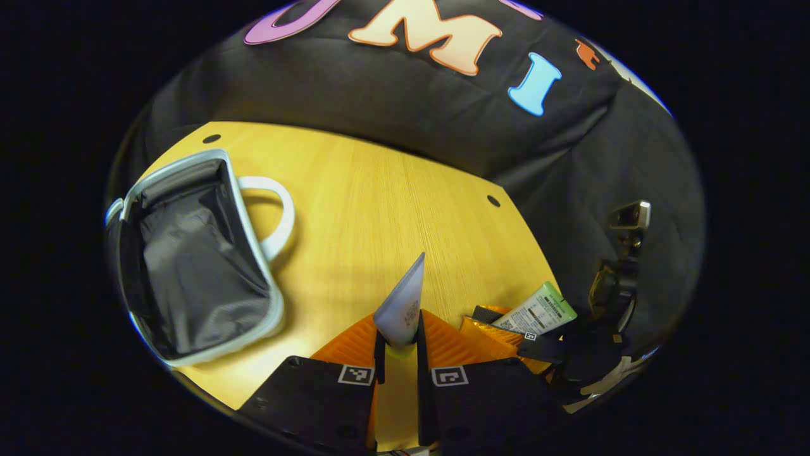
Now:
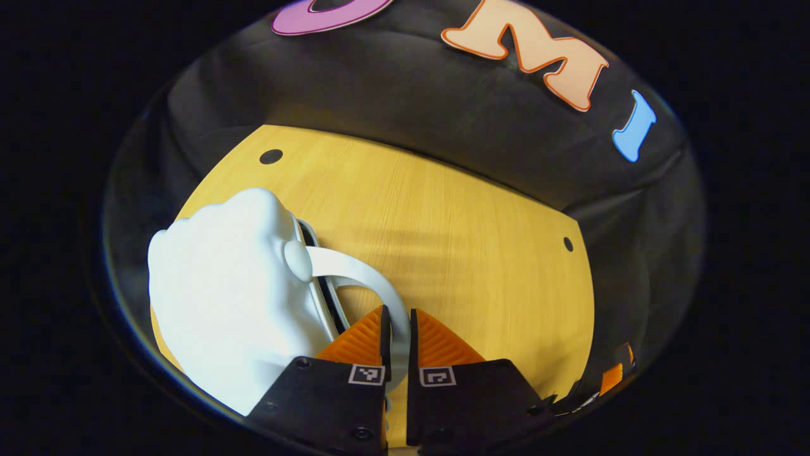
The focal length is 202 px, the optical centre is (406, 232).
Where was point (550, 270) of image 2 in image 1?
[474, 219]
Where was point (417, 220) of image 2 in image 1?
[322, 172]
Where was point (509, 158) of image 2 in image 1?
[413, 127]
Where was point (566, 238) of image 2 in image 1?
[489, 196]
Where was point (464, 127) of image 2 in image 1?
[368, 104]
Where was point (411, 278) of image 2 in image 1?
[311, 211]
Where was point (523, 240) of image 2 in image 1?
[435, 192]
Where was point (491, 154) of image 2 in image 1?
[395, 125]
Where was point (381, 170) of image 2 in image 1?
[297, 144]
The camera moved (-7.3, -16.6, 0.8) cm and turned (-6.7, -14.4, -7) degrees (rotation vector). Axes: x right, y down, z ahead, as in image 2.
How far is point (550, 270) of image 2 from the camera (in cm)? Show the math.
Match in image 1: (474, 219)
Lens distortion: too large to triangulate
Estimated depth ≈ 39.5 cm
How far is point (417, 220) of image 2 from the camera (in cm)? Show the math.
Match in image 1: (322, 172)
Lens distortion: too large to triangulate
Estimated depth ≈ 36.5 cm
